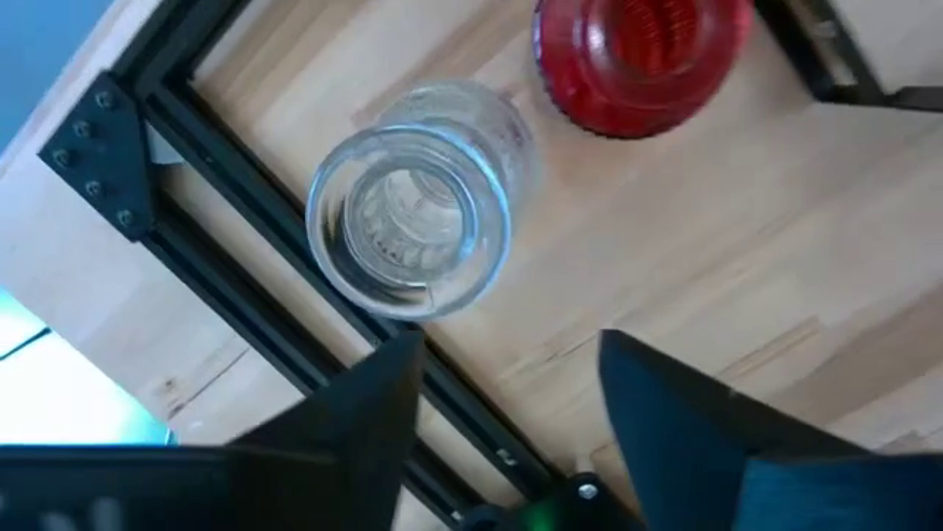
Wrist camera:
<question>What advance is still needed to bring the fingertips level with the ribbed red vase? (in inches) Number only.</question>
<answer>1.2</answer>
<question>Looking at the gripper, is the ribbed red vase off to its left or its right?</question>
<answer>right</answer>
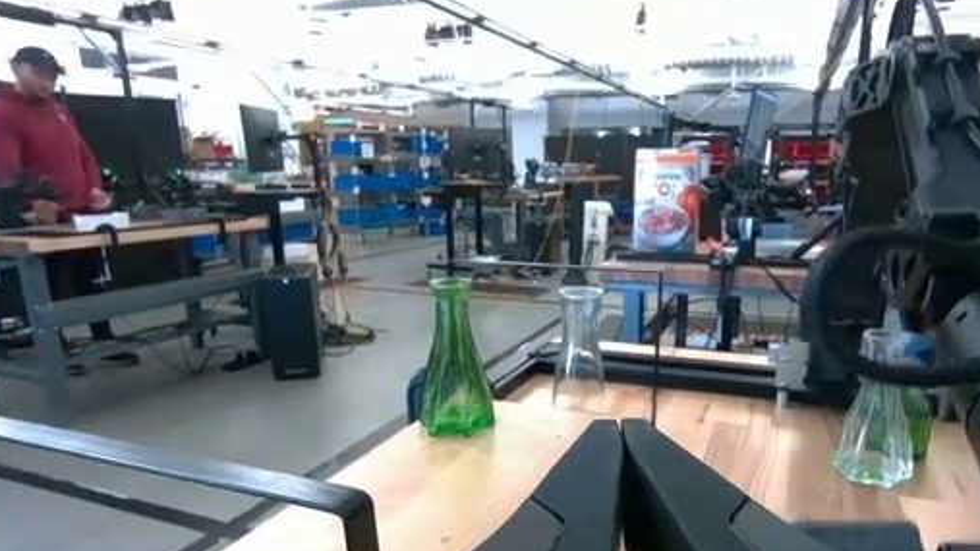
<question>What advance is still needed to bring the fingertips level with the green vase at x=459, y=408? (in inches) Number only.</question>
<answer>15.0</answer>
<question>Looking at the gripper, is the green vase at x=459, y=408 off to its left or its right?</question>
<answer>left</answer>
